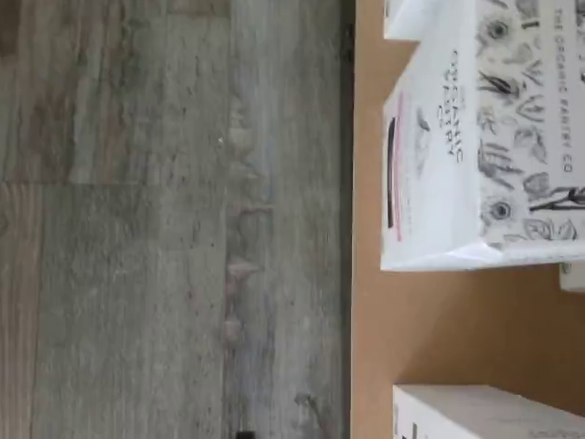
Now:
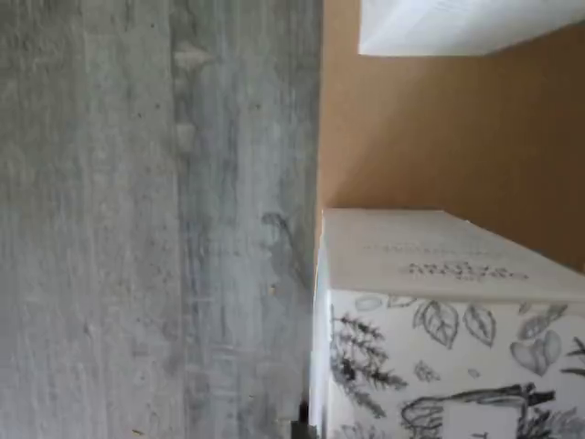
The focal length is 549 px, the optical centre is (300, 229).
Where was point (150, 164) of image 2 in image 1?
[202, 353]
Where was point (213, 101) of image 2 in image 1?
[256, 301]
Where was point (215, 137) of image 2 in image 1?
[257, 330]
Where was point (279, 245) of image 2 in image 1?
[308, 424]
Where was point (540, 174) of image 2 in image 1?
[524, 358]
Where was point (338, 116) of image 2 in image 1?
[366, 314]
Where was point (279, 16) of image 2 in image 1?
[308, 237]
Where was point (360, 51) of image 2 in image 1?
[381, 267]
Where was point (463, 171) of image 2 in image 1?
[465, 356]
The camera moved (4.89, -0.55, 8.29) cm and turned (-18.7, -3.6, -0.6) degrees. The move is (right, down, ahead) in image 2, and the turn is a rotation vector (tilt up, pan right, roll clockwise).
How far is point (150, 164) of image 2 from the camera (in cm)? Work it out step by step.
Match in image 1: (202, 353)
Lens distortion: small
Without the rotation = (202, 353) rotated by (18.7, 3.6, 0.6) degrees = (239, 170)
Disparity in x = 239 - 150 = 89 px
Pixels from centre = 239 - 300 = -61 px
Depth = (focal length * move right - pixels from centre * move ahead) / disparity = (549 * 4.89 - (-61) * 8.29) / 89 = (2684.61 - (-505.69)) / 89 = 3190.3 / 89 = 35.8 cm
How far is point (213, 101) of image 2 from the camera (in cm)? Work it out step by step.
Match in image 1: (256, 301)
Lens distortion: small
Without the rotation = (256, 301) rotated by (18.7, 3.6, 0.6) degrees = (291, 120)
Disparity in x = 291 - 213 = 78 px
Pixels from centre = 291 - 300 = -9 px
Depth = (focal length * move right - pixels from centre * move ahead) / disparity = (549 * 4.89 - (-9) * 8.29) / 78 = (2684.61 - (-74.61)) / 78 = 2759.22 / 78 = 35.4 cm
